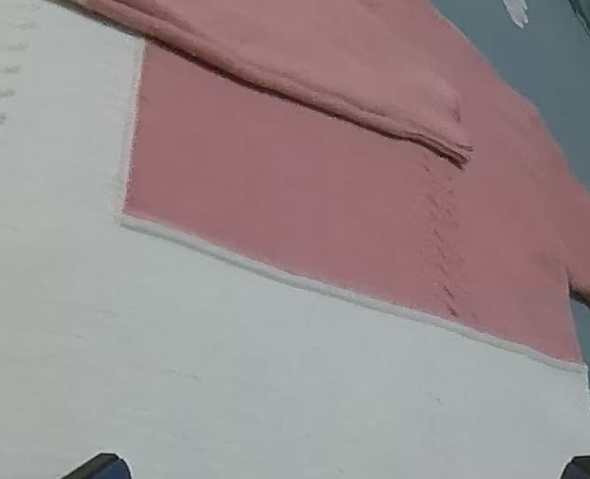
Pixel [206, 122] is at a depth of 26 cm.
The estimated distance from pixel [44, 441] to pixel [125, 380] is 3 cm.
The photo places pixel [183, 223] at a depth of 22 cm.
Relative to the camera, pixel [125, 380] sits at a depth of 18 cm.
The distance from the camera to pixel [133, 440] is 17 cm.
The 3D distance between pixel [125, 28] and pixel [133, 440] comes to 16 cm.
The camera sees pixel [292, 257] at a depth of 25 cm.
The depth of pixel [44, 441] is 16 cm.
